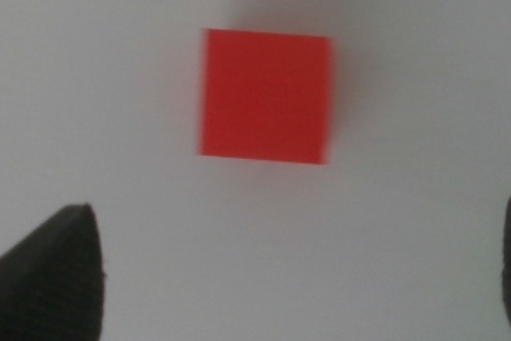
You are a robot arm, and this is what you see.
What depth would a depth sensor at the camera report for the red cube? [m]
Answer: 0.255
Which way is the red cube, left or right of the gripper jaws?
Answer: left
